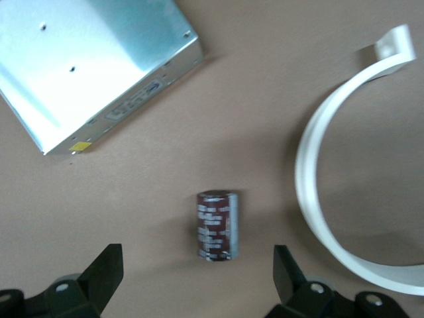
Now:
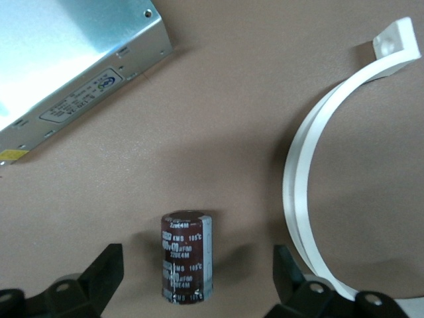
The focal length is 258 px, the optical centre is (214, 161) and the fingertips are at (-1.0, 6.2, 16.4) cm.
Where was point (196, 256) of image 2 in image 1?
[225, 224]
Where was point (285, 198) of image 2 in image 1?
[297, 180]
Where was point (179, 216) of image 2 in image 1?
[211, 193]
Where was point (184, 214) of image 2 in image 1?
[215, 192]
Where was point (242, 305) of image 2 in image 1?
[264, 266]
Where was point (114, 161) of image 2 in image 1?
[158, 150]
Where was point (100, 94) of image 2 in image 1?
[146, 97]
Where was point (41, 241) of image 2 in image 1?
[102, 214]
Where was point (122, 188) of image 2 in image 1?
[164, 172]
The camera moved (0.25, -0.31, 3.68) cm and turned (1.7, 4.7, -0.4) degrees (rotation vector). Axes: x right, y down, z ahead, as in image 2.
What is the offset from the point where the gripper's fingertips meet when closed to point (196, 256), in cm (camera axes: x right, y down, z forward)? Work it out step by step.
Match in image 1: (225, 224)
Lens distortion: small
Corrected for the turn = (225, 224) rotated by (-1.7, -4.7, 0.4) degrees = (203, 232)
Shift in y = 232 − 256 = -24 px
Pixels from centre = 232 − 161 = 71 px
Depth = (focal length × move down − pixels from centre × move ahead) / shift = (258 × (-0.31) − 71 × 3.68) / (-24) = (-79.98 − 261.28) / (-24) = -341.26 / (-24) = 14.2 cm
Right of the camera = (x − centre x) × depth / focal length = (196 − 214) × 14.2 / 258 = -1.0 cm
Down from the camera = (y − centre y) × depth / focal length = (256 − 161) × 14.2 / 258 = 5.2 cm
Offset = (right, down, depth) − fingertips = (-1.0, 5.2, 14.2) − (-1.0, 6.2, 16.4) = (0.0, -1.0, -2.2) cm
Would the fingertips close on that exact spot? maybe
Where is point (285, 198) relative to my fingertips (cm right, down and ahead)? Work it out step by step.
Match in image 1: (297, 180)
Lens distortion: small, but the shift is too small to rely on once the turn is undone
Depth by eye ≈ 15.5 cm
Right of the camera = (x − centre x) × depth / focal length = (285 − 214) × 15.5 / 258 = 4.3 cm
Down from the camera = (y − centre y) × depth / focal length = (198 − 161) × 15.5 / 258 = 2.2 cm
Offset = (right, down, depth) − fingertips = (4.3, 2.2, 15.5) − (-1.0, 6.2, 16.4) = (5.3, -4.0, -0.9) cm
Would the fingertips close on that exact spot? no
